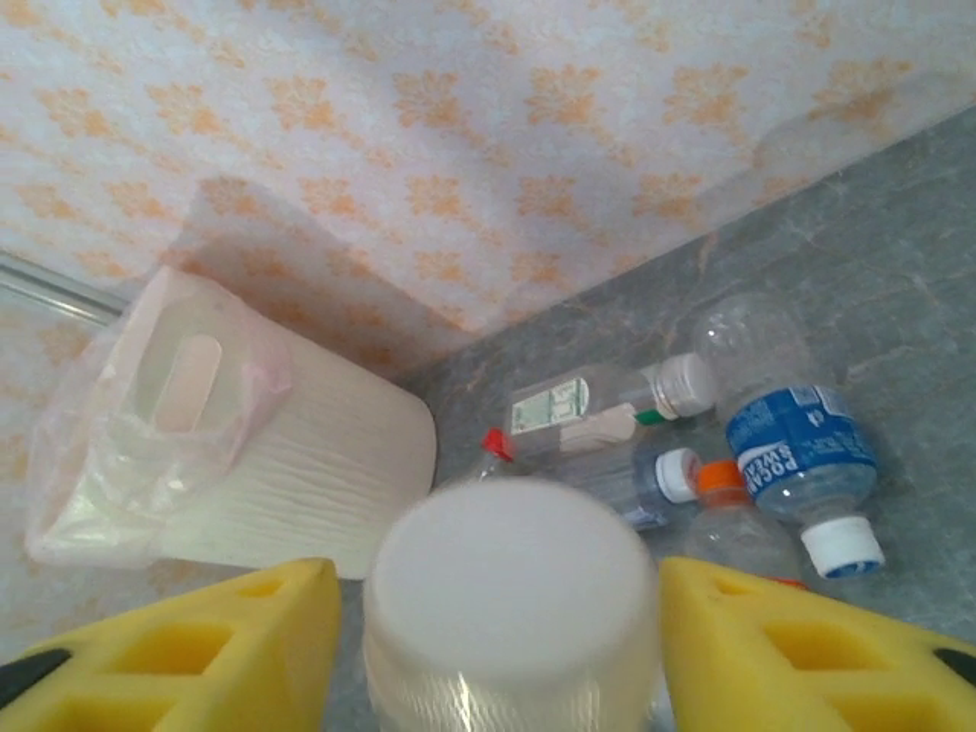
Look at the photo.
Input: If this image is rotated 90 degrees clockwise, would the orange cap at (717, 476) end up above or below the gripper?
A) below
B) above
Output: A)
Input: In a left-right flipped copy of this image, is the gripper to the right or left of the white cap at (842, 545)?
A) left
B) right
Output: B)
Input: Were the green-white label at (565, 403) swapped with the orange cap at (717, 476), would the green-white label at (565, 403) move toward the right side of the frame?
A) no
B) yes
Output: B)
Input: If the arm carries something sideways from the green-white label at (565, 403) to the white cap at (842, 545), which direction does it move across the picture, right or left?
A) right
B) left
Output: A)
Input: If the screen darkens row by row starting at the top, which of the white cap at (842, 545) or the green-white label at (565, 403) goes dark first?
A) the white cap
B) the green-white label
Output: B)
Input: In top-left-origin pixel coordinates, would checking whether the y of the green-white label at (565, 403) exceeds the y of the white cap at (842, 545) return true?
A) no
B) yes
Output: A)
